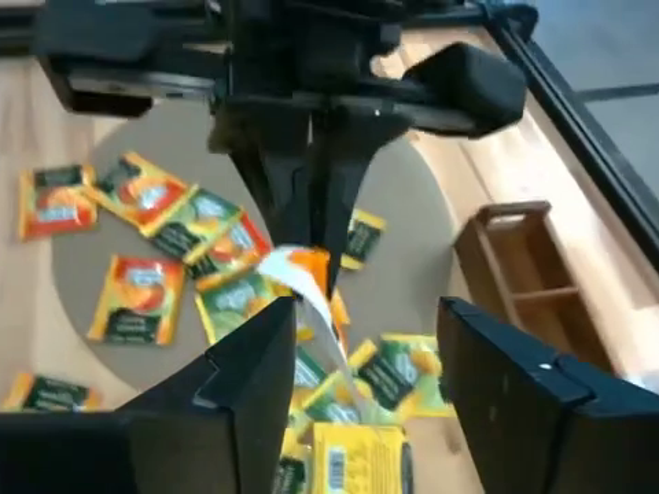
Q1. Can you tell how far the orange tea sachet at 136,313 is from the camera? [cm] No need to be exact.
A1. Around 37cm.

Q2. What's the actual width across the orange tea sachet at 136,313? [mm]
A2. Something like 65mm.

